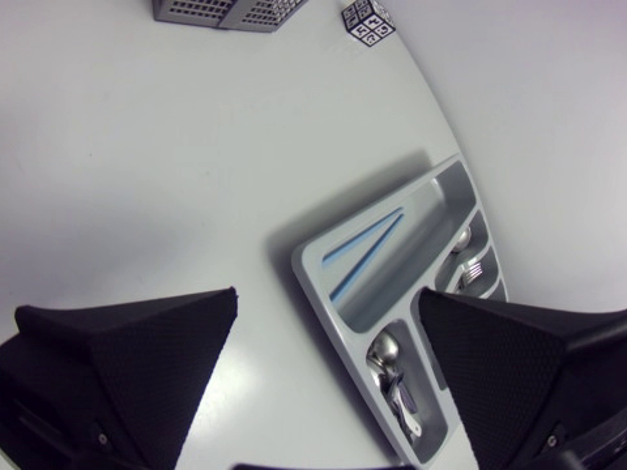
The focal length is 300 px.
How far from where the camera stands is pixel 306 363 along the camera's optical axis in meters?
0.217

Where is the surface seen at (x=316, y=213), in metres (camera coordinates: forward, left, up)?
(0.262, -0.003, 0.019)

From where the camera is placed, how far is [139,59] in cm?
17.1

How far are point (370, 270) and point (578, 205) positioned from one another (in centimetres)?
61.0

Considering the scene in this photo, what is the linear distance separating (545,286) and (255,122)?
32.44 inches

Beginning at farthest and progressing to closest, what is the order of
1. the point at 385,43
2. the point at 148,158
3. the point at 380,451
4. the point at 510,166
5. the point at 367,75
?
the point at 510,166 > the point at 385,43 > the point at 367,75 > the point at 380,451 > the point at 148,158

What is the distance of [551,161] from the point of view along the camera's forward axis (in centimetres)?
50.1

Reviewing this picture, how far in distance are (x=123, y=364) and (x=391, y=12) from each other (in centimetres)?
80.9

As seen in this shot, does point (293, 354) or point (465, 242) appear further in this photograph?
point (465, 242)

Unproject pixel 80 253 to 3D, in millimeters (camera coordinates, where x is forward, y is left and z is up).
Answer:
(131, 134, -13)

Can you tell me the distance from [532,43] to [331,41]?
466mm

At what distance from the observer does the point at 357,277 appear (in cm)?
26.7

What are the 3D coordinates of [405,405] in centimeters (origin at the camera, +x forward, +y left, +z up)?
(27.3, -9.6, -18.7)

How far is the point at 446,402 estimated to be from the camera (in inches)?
10.43

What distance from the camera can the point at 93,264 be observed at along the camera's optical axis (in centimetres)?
13.6

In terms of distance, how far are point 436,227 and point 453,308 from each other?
34.2 cm

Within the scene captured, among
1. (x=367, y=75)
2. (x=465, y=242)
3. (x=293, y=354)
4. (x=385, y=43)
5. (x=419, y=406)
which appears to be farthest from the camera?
(x=385, y=43)

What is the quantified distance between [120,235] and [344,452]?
0.247 meters

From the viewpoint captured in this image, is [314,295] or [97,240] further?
[314,295]

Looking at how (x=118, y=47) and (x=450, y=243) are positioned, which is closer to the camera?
(x=118, y=47)

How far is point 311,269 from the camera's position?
0.200 m

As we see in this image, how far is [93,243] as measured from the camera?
138mm

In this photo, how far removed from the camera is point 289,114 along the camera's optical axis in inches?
10.50
